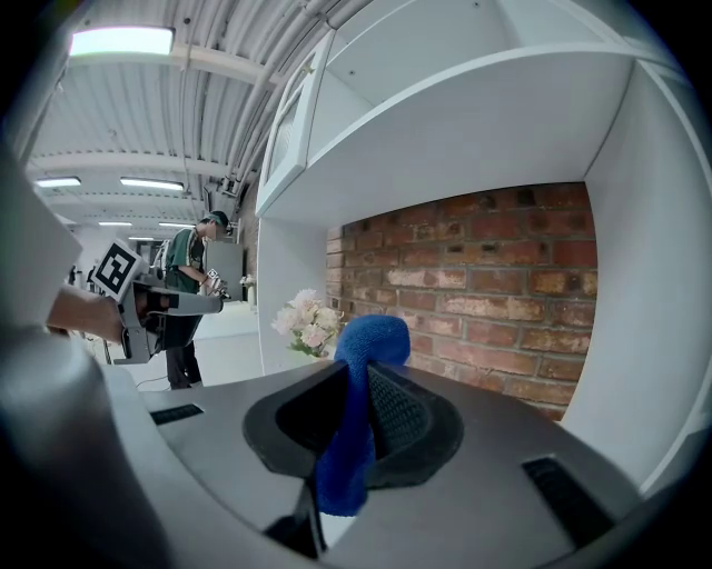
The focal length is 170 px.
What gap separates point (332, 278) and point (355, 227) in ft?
0.767

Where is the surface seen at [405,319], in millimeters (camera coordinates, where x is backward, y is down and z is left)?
(-464, 109, -138)

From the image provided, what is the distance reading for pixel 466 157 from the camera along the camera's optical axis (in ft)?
0.593

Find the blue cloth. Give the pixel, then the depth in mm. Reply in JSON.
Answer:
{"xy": [358, 428], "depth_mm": 95}

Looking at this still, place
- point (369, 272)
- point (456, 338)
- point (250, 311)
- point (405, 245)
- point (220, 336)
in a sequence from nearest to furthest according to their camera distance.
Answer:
point (456, 338)
point (405, 245)
point (369, 272)
point (220, 336)
point (250, 311)

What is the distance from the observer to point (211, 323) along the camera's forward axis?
3.082 feet

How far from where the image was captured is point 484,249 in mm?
319

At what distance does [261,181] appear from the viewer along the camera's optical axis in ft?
1.354

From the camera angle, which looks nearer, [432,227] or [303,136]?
[303,136]

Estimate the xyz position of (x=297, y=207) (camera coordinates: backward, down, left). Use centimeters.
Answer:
(-39.8, -18.8, 15.0)

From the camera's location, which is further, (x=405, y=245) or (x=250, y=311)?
(x=250, y=311)

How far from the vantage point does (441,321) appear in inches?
15.42

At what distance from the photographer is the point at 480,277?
32.8 cm

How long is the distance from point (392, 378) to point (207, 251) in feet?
8.641

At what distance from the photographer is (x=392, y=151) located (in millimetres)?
197

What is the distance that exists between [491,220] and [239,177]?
9.491ft

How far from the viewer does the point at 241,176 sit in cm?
191.5

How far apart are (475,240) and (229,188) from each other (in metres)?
3.419
